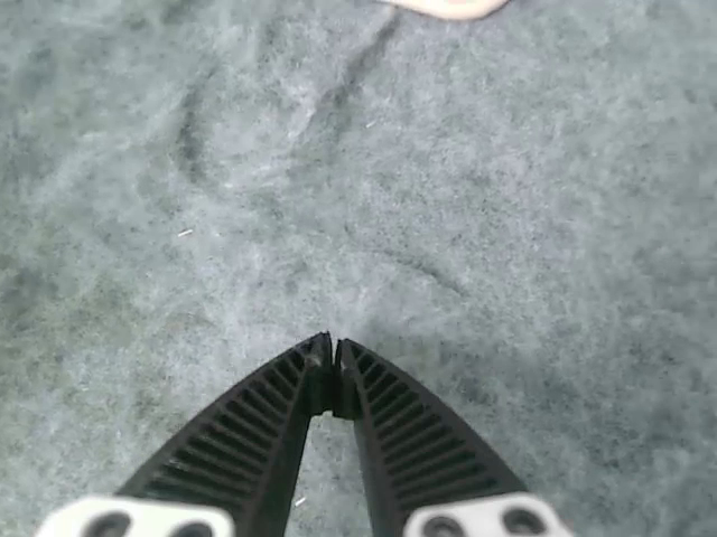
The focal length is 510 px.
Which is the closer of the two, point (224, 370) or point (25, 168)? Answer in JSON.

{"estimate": "point (224, 370)"}

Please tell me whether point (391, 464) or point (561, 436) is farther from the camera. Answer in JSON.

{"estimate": "point (561, 436)"}

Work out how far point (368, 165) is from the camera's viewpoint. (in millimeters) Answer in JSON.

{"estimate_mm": 147}

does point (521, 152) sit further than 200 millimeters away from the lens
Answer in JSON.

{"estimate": false}

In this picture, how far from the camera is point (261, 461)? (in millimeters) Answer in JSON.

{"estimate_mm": 89}

